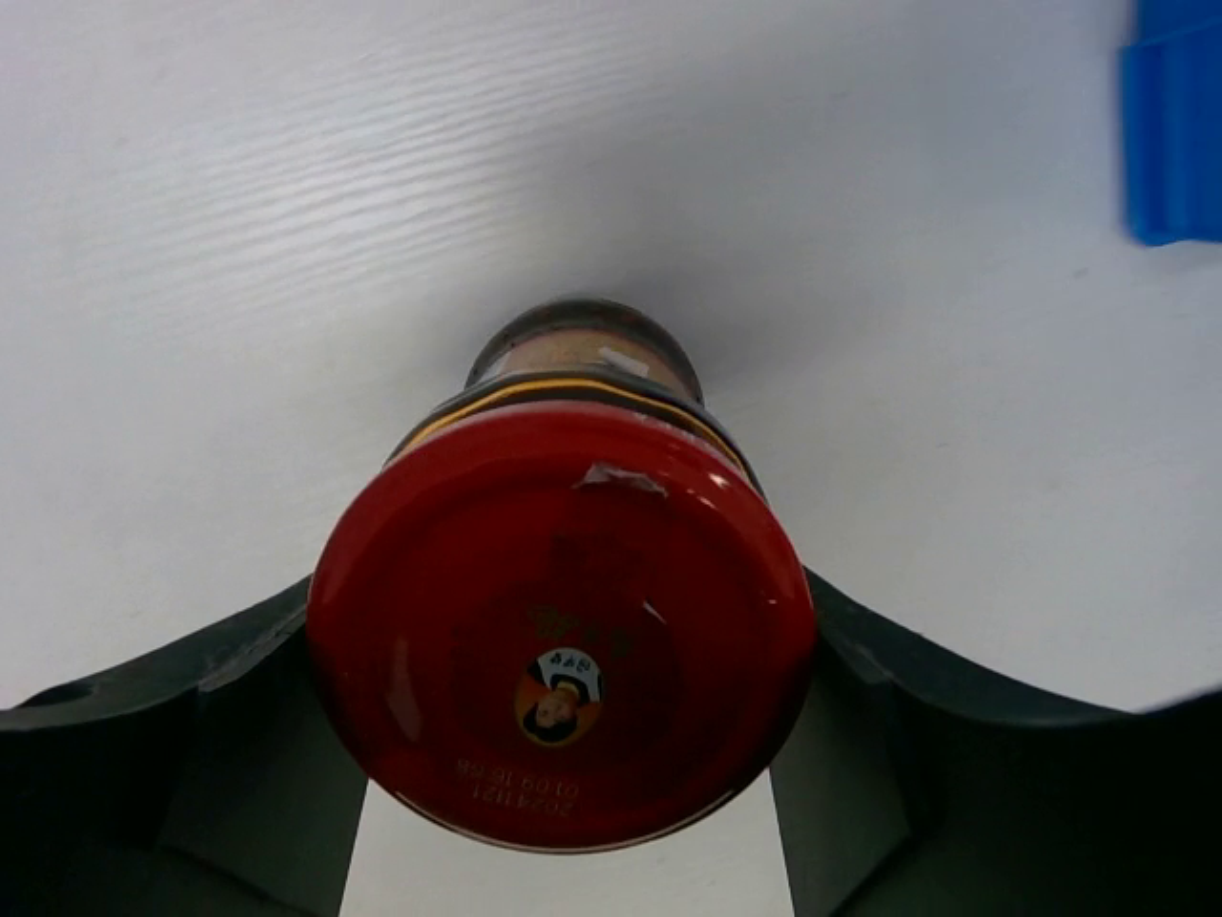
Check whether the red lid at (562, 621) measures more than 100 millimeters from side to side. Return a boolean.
False

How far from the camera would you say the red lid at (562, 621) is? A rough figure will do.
9 centimeters

